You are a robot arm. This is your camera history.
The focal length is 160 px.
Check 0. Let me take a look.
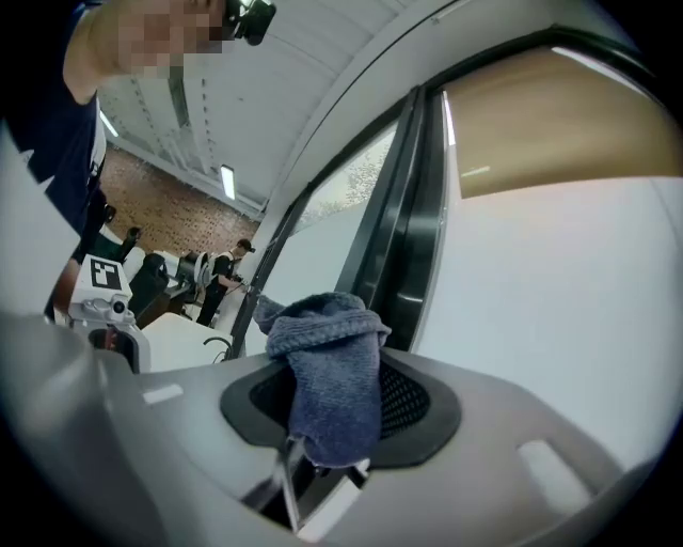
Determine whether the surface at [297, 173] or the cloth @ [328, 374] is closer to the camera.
the cloth @ [328, 374]
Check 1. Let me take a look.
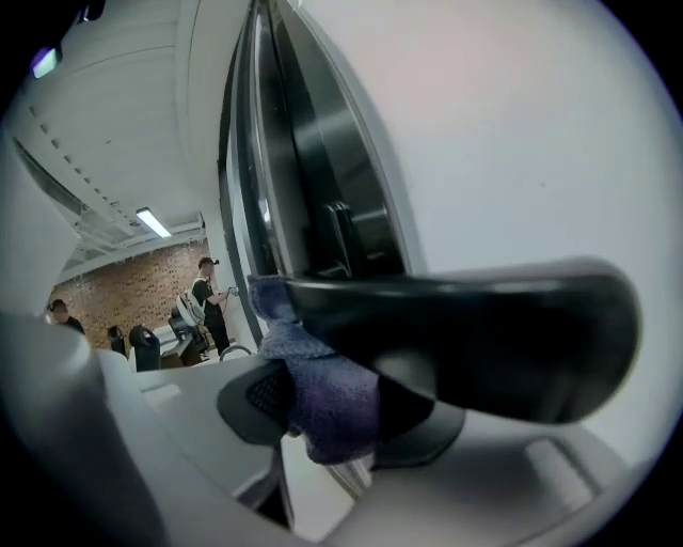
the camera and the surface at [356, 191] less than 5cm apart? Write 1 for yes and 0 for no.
0
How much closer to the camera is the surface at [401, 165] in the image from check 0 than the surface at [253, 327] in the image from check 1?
113.8cm
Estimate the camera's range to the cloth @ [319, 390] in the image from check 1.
approx. 7.6cm
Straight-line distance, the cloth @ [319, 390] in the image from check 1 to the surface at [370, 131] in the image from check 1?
approx. 16.1cm
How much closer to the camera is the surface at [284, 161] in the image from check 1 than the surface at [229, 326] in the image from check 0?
199.0cm
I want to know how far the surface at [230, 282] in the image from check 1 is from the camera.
approx. 216.0cm
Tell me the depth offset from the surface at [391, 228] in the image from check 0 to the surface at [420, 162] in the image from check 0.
approx. 5.4cm
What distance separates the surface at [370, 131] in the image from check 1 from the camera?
approx. 8.5cm
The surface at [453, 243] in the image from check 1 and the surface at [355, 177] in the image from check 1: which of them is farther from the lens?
the surface at [355, 177] in the image from check 1
